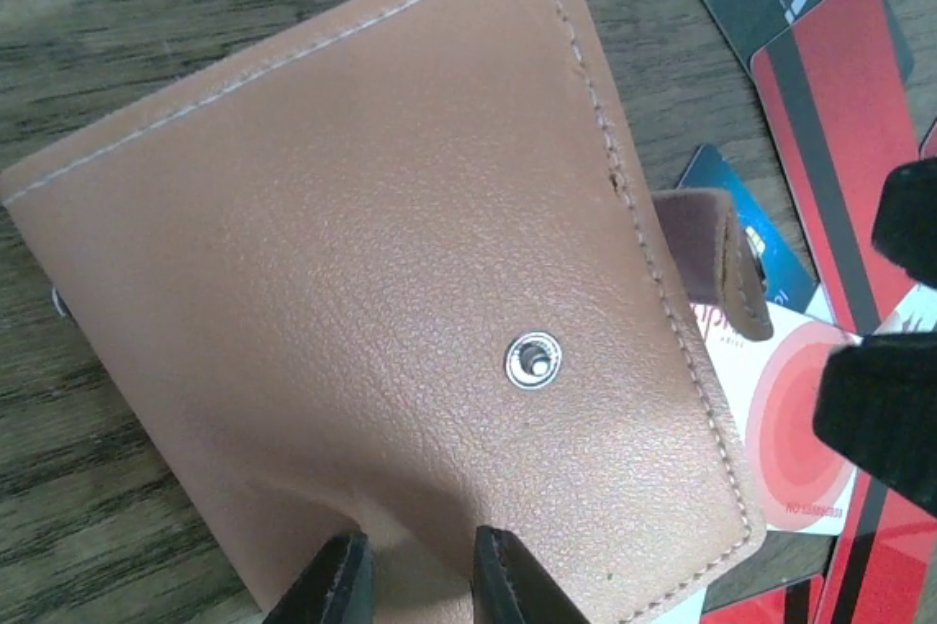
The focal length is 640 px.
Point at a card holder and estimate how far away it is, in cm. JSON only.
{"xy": [364, 264], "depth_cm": 8.0}
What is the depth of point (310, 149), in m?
0.08
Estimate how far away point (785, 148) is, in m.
0.15
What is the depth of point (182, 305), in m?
0.08
